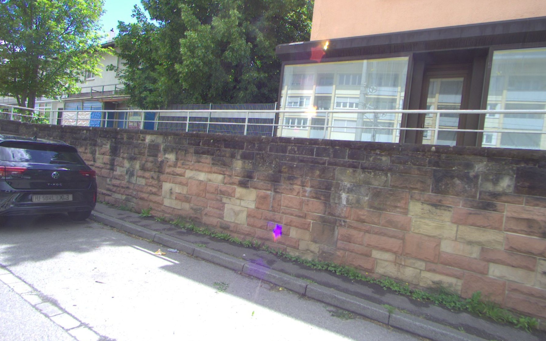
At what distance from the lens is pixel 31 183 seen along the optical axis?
16.8 ft

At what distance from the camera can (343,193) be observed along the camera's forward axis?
4.37m

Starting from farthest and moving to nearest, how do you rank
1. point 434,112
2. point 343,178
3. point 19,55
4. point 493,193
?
point 19,55
point 343,178
point 434,112
point 493,193

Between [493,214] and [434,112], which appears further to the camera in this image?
[434,112]

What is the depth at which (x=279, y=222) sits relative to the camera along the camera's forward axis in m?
4.87

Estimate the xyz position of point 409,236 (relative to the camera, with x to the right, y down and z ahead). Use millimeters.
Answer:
(1769, 816, 3837)

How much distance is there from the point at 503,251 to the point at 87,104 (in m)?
24.5

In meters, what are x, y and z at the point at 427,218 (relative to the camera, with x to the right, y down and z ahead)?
(1.95, 0.58, 3.74)

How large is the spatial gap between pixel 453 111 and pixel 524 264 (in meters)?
1.86

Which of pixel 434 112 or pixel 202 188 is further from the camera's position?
pixel 202 188

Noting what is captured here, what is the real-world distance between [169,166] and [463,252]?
5.38 metres

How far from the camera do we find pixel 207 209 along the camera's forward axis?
5787 mm

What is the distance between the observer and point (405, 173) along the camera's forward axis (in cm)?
386

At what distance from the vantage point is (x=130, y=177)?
711 cm

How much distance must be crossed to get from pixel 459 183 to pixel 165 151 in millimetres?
5413

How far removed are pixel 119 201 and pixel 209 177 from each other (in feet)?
9.81

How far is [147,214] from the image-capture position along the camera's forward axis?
6679 millimetres

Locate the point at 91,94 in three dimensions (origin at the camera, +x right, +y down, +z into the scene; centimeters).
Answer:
(-1230, -494, 2099)

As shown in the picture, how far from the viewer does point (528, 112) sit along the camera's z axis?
3354 mm

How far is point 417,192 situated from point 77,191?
19.1 feet

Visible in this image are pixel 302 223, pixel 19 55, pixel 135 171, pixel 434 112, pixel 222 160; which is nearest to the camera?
pixel 434 112

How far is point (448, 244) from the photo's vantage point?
11.9 ft
